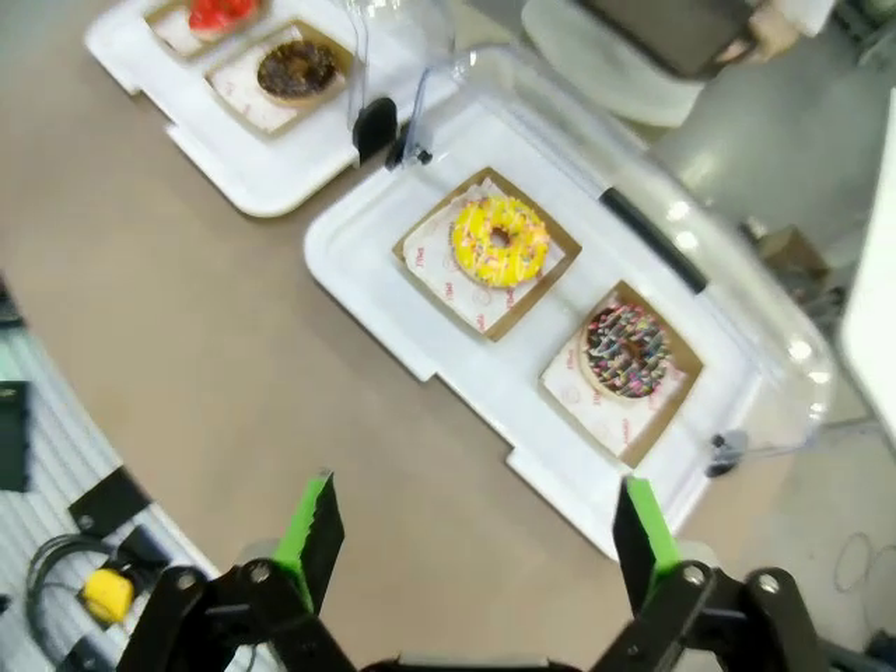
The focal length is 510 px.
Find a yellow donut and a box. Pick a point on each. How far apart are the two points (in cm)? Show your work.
Yellow donut: at (493, 265), depth ≈ 46.3 cm
Box: at (490, 311), depth ≈ 48.4 cm
Difference across the image ≈ 4.2 cm
Depth difference = 48.4 - 46.3 = 2.1 cm
Straight-line distance = √(difference across the image² + depth difference²) = √(4.2² + 2.1²) = 4.7 cm
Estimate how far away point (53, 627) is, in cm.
43.9
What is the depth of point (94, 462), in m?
0.513
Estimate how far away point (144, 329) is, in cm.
42.7
